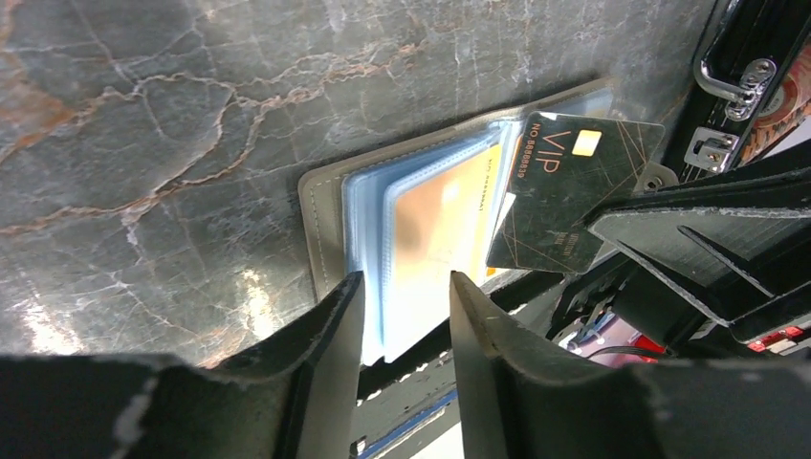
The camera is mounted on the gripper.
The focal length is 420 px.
How far must I translate sideways so my jaws align with the black card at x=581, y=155? Roughly is fine.

72 millimeters to the right

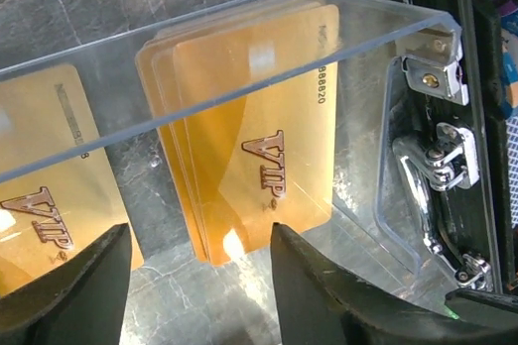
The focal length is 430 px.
How far must I translate sideways so my jaws align with the gold card at x=28, y=219? Roughly is fine.

58 millimeters to the left

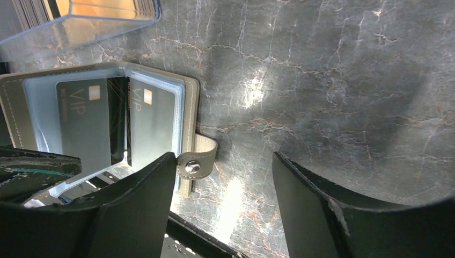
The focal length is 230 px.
How far must I translate sideways so my jaws align with the grey-tan card holder at x=196, y=157? Roughly is fine.

19 millimeters to the left

